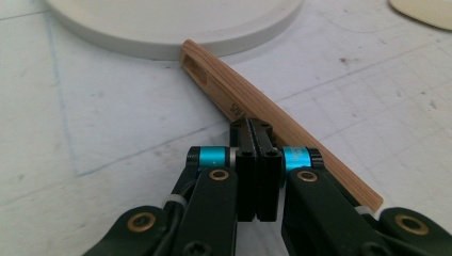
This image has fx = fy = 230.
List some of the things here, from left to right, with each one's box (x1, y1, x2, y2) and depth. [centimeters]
1. white round plate: [46, 0, 303, 60]; 13.8 cm
2. wooden handle: [180, 41, 383, 211]; 11.7 cm

